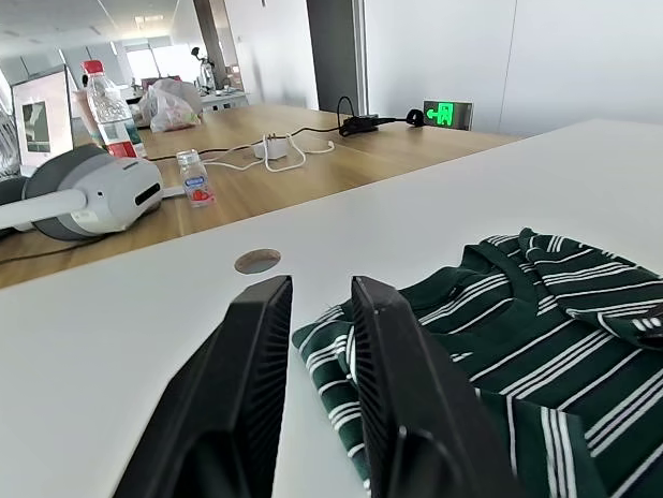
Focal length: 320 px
The surface at 93,177 and the surface at 586,382: which one is nearer to the camera?
A) the surface at 93,177
B) the surface at 586,382
-> B) the surface at 586,382
The surface at 254,370 and the surface at 260,206: which one is nearer to the camera?
A) the surface at 260,206
B) the surface at 254,370
-> B) the surface at 254,370
The surface at 140,254 and the surface at 541,252: which one is nearer to the camera?
A) the surface at 541,252
B) the surface at 140,254
-> A) the surface at 541,252
What's the depth to the surface at 631,469?
A) 13.6 cm
B) 29.7 cm
-> A) 13.6 cm
Please give distance of the surface at 260,206 from the surface at 541,252.
A) 16.8 cm
B) 79.2 cm
C) 36.5 cm
D) 171.8 cm
-> C) 36.5 cm
In three-dimensional space, how far apart are the surface at 586,382 and the surface at 140,254?
A) 19.9 cm
B) 94.1 cm
C) 204.4 cm
D) 43.3 cm
-> D) 43.3 cm
